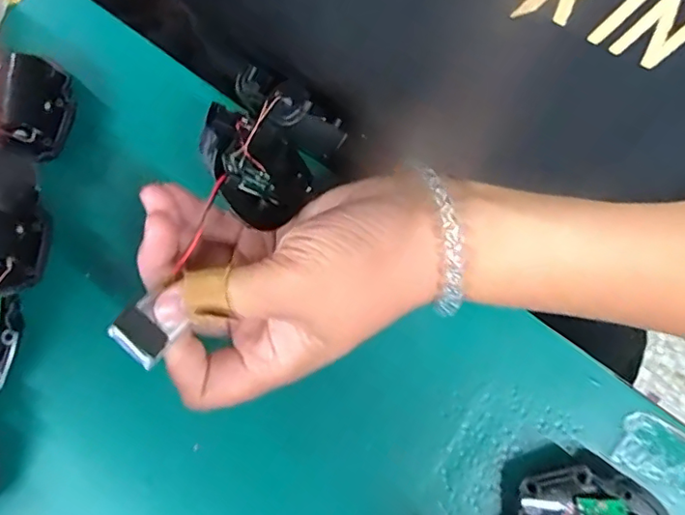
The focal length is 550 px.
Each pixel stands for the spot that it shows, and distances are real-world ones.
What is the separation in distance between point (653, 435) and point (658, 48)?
0.181 m

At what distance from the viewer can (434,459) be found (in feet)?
0.833

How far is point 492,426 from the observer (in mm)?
254

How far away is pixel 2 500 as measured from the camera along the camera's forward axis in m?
0.250

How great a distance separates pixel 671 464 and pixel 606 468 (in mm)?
28

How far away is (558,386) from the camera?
257 millimetres

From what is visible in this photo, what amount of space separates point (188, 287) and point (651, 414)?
20.6 cm

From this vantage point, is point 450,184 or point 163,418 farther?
point 163,418

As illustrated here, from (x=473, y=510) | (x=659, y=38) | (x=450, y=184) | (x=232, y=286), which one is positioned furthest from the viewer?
(x=473, y=510)

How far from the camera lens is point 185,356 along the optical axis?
21.4 centimetres

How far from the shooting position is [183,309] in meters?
0.206

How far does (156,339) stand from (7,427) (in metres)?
0.111

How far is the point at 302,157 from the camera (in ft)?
0.860

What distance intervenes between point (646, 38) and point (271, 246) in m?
0.156

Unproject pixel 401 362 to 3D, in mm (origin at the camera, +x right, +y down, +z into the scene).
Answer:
(27, 49, 267)

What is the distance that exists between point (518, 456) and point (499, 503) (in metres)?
0.021

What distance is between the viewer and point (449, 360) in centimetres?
26.1

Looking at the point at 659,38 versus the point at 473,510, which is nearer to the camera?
the point at 659,38

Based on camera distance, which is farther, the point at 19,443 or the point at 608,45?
the point at 19,443

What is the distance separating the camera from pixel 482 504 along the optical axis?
0.250m

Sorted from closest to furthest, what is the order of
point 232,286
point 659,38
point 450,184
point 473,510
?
point 659,38 → point 232,286 → point 450,184 → point 473,510

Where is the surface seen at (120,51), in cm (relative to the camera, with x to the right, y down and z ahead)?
(-10.8, -10.0, 25.8)

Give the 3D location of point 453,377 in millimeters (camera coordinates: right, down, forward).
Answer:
(50, 54, 259)
